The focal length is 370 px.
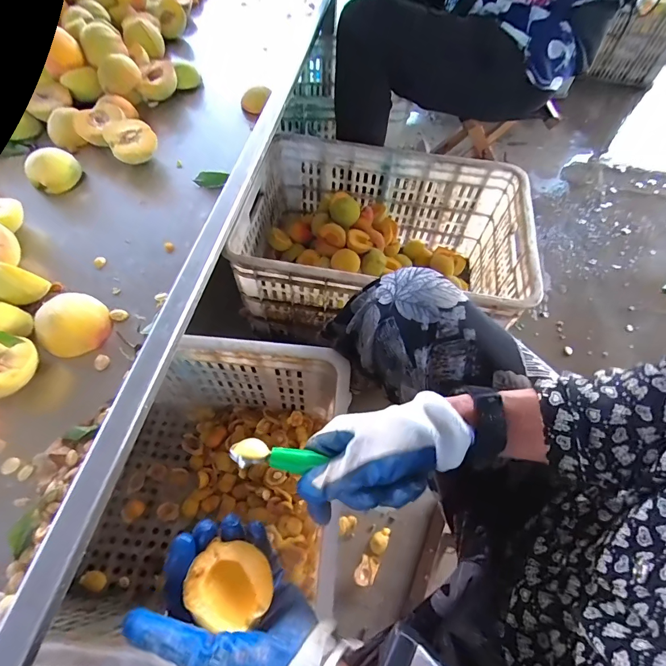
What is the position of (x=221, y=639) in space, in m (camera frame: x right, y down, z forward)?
(-0.071, 0.196, 0.237)

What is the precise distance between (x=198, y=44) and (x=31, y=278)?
719mm

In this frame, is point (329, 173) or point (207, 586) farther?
point (329, 173)

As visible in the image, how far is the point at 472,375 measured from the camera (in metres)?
0.361

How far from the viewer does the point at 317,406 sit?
677 mm

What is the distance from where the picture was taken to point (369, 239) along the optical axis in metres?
0.779

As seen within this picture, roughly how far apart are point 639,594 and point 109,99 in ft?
2.594

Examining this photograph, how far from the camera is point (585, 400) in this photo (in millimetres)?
276

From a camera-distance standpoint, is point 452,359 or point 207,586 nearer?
point 207,586

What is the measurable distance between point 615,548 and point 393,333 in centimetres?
23.5

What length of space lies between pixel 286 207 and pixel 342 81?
298 mm

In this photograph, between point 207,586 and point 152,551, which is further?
point 152,551

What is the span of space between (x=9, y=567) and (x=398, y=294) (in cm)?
38.6

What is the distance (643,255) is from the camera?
1.014m

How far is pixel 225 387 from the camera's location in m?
0.647

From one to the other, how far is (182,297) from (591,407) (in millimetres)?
353

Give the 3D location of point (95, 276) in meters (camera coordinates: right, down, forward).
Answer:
(-0.273, -0.065, 0.425)

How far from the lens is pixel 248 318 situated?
2.625 feet

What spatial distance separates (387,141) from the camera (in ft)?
3.090

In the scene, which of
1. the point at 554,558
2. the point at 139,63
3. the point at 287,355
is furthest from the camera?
the point at 139,63

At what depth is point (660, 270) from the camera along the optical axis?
3.263 ft

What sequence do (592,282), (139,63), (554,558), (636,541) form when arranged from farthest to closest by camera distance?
(592,282) → (139,63) → (554,558) → (636,541)

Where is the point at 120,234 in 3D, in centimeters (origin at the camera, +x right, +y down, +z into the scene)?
(-26.6, -12.2, 46.1)
